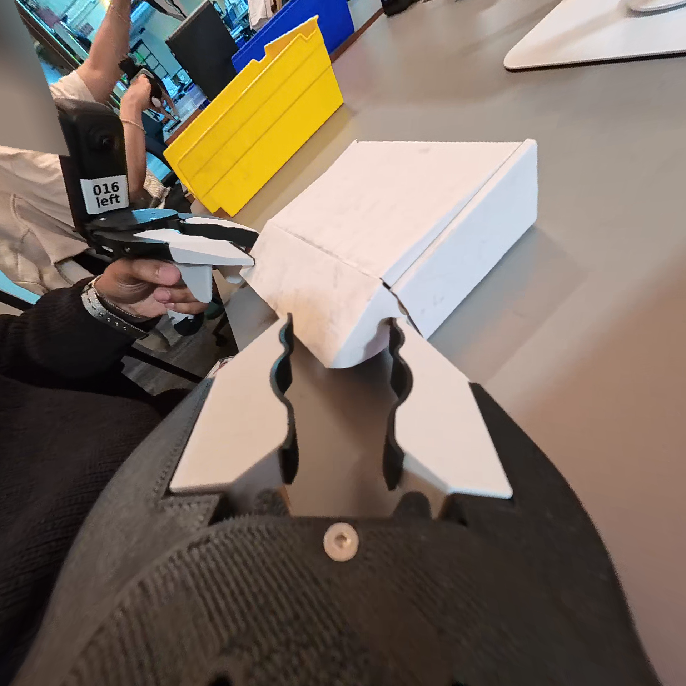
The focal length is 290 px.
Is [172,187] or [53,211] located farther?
[172,187]

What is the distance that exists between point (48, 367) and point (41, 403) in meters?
0.120

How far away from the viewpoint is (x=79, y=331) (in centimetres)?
33.3

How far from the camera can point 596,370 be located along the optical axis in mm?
131

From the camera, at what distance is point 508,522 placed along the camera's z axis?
0.185 feet

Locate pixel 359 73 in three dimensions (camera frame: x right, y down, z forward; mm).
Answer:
(30, -479, 512)

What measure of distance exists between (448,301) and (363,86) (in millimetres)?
497

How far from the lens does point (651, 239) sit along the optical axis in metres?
0.146

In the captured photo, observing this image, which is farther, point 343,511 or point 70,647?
point 343,511

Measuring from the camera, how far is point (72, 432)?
24.2cm

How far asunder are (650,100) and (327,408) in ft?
0.951

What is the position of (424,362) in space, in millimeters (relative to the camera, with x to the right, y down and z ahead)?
(28, 7, 100)

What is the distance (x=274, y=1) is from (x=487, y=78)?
0.986 m

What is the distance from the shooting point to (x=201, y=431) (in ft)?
0.243

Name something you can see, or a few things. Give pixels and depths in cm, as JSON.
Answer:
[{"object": "box", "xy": [389, 200], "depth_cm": 17.0}, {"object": "yellow bin", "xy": [259, 122], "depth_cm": 42.0}]

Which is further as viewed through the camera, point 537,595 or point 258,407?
point 258,407

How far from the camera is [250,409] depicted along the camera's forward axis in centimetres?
8.1

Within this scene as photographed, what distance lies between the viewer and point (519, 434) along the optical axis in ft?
0.243
